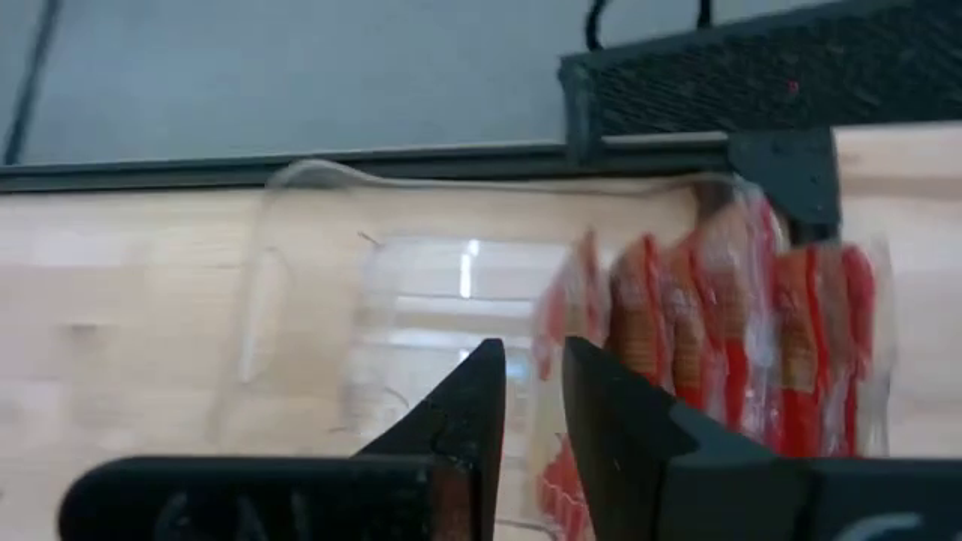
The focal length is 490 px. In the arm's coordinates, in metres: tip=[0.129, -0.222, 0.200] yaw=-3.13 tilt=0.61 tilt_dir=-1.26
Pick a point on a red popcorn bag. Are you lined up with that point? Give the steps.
Red popcorn bag: pixel (639, 337)
Where the gripper would land if it went straight down: (566, 372)
Offset right in the image ~ 0.028 m
Offset up in the image ~ 0.008 m
Image right, in the arm's axes = (cos(yaw), sin(yaw)) = (cos(-3.13), sin(-3.13)) = (-1.000, -0.012)
Image up, in the arm's axes = (-sin(yaw), cos(yaw)) = (0.012, -1.000)
Move = offset right * image right + offset up * image up = 0.028 * (-1.000, -0.012) + 0.008 * (0.012, -1.000) = (-0.028, -0.008) m
New position = tip + move = (0.129, -0.222) + (-0.028, -0.008) = (0.101, -0.230) m
Length of the move = sqrt((-0.028)**2 + (-0.008)**2) = 0.029 m
Lined up (within 0.02 m)? 0.029 >= 0.02, so no
